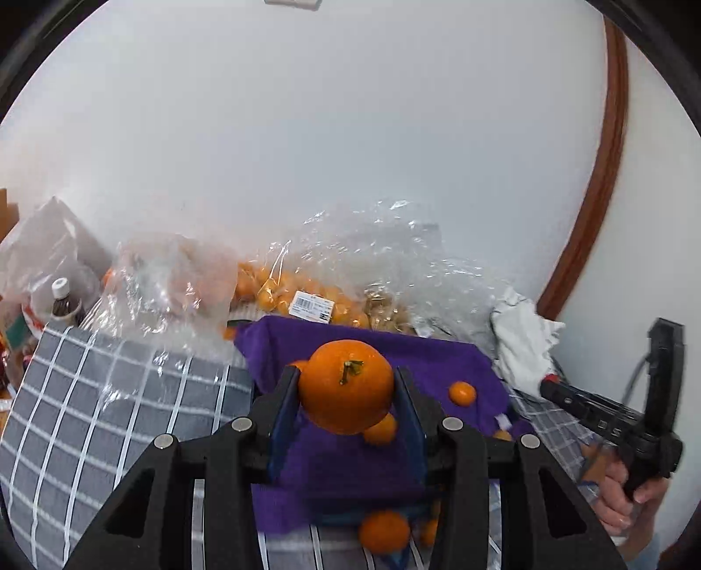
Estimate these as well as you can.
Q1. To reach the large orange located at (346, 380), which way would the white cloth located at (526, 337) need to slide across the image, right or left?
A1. left

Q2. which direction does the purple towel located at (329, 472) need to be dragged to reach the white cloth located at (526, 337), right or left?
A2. right

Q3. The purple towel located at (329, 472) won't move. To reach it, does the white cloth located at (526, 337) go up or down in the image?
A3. down

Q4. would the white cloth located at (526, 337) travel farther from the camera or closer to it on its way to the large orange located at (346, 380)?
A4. closer

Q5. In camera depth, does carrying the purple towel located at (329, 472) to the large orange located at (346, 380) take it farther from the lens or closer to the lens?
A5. closer

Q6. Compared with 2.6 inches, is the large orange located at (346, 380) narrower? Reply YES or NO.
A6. YES

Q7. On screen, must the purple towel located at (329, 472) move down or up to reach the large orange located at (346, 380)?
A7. up

